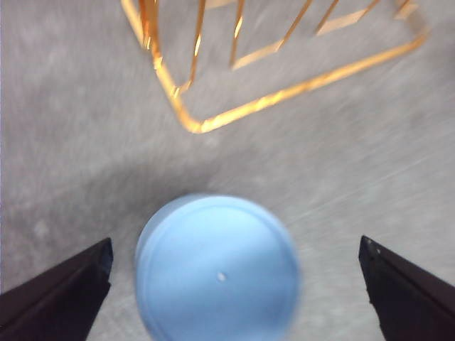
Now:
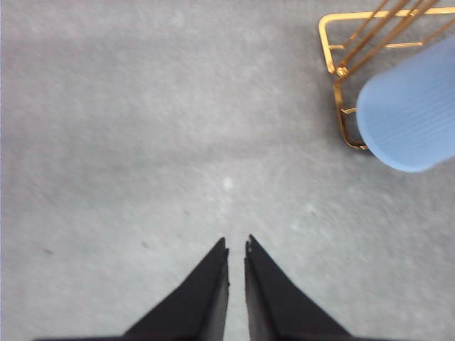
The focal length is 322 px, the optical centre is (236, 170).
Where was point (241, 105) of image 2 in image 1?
[35, 120]
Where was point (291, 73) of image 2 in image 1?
[97, 61]
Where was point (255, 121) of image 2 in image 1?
[61, 134]
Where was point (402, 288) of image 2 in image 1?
[307, 286]
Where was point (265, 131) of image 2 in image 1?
[78, 144]
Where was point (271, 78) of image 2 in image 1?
[70, 74]
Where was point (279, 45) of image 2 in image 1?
[72, 30]
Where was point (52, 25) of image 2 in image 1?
out of view
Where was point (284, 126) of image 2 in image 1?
[103, 130]
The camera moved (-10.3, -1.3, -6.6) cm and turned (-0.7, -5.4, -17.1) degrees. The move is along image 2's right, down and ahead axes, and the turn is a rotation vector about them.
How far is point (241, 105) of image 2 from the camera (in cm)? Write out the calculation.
Same point in image 1: (35, 120)
Lens distortion: small
With the camera's turn undone = (35, 120) rotated by (0.7, 5.4, 17.1) degrees = (97, 69)
Disparity in x = 97 - 241 = -144 px
Pixels from centre = 97 - 236 = -139 px
Depth = (focal length * move right - pixels from centre * move ahead) / disparity = (322 * (-10.3) - (-139) * (-6.6)) / (-144) = (-3316.6 - 917.4) / (-144) = -4234 / (-144) = 29.4 cm
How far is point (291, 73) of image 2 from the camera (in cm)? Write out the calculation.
Same point in image 1: (97, 61)
Lens distortion: small
With the camera's turn undone = (97, 61) rotated by (0.7, 5.4, 17.1) degrees = (168, 29)
Disparity in x = 168 - 291 = -123 px
Pixels from centre = 168 - 236 = -68 px
Depth = (focal length * move right - pixels from centre * move ahead) / disparity = (322 * (-10.3) - (-68) * (-6.6)) / (-123) = (-3316.6 - 448.8) / (-123) = -3765.4 / (-123) = 30.6 cm
